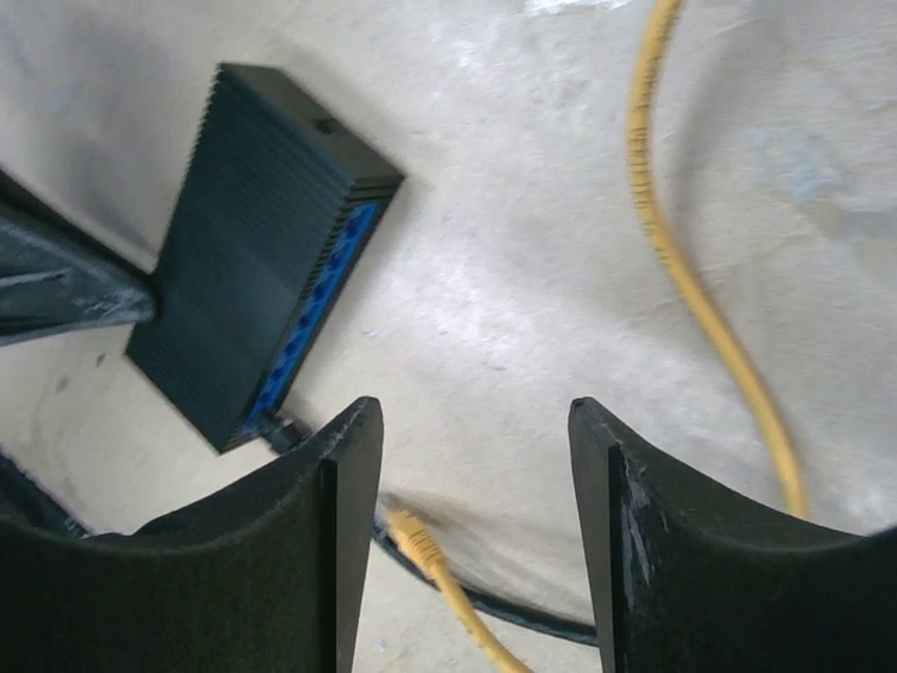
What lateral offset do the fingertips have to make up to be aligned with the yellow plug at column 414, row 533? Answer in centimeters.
It comes to 2.5 centimeters to the left.

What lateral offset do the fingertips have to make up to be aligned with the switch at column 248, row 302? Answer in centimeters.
It comes to 8.4 centimeters to the left.

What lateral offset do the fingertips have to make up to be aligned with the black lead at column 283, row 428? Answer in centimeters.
It comes to 8.0 centimeters to the left.

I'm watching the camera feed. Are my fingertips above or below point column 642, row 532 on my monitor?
In the image, the fingertips are above point column 642, row 532.

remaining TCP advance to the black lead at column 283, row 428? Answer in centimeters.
Close to 6.5 centimeters.

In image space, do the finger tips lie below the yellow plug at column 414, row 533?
No.

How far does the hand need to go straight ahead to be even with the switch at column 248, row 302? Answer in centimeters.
The switch at column 248, row 302: 8.2 centimeters.

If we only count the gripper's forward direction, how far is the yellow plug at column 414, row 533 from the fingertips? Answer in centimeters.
Close to 2.7 centimeters.

